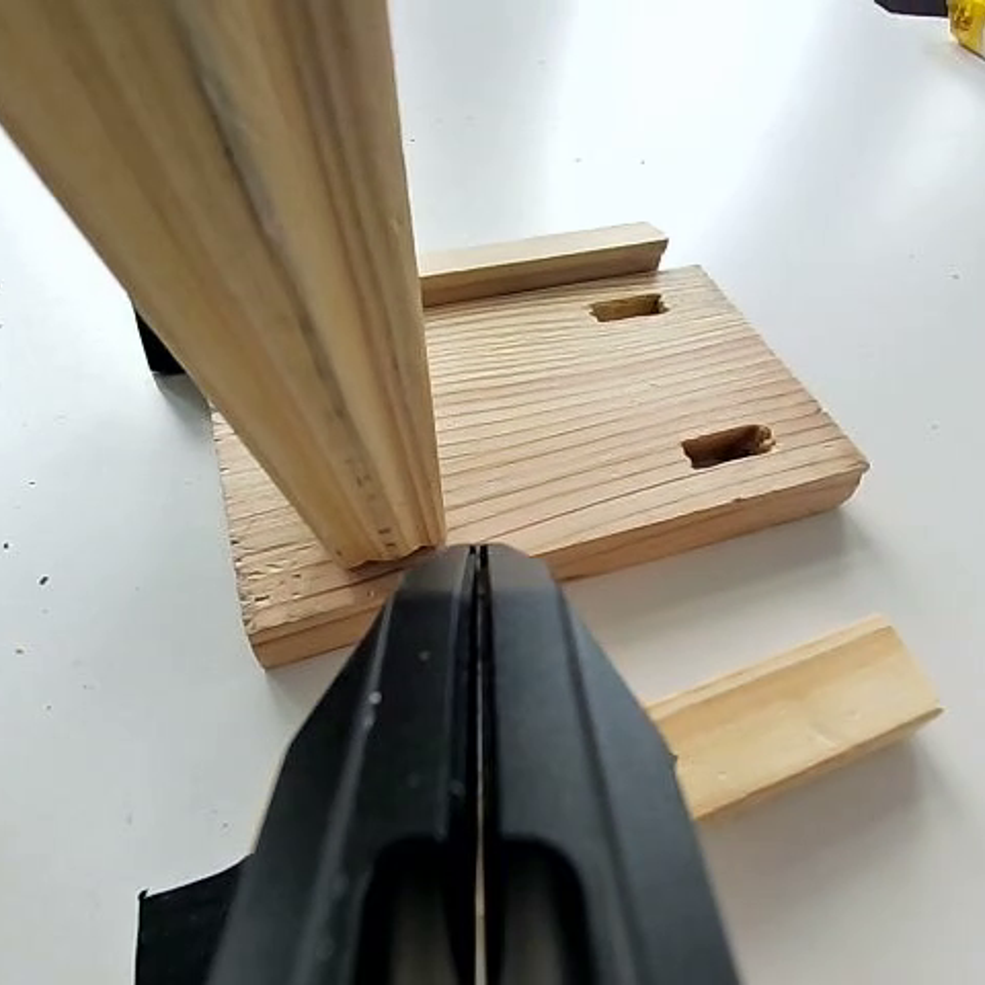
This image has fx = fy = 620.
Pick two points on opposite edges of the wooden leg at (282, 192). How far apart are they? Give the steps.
Physical span ~ 4.5 cm
Edge pixels: (136, 301), (395, 109)
Span in the image = sqrt((395 - 136)**2 + (301 - 109)**2) = 322 px
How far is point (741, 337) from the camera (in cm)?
27.1
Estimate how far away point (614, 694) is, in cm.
6.7
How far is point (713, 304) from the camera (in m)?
0.282
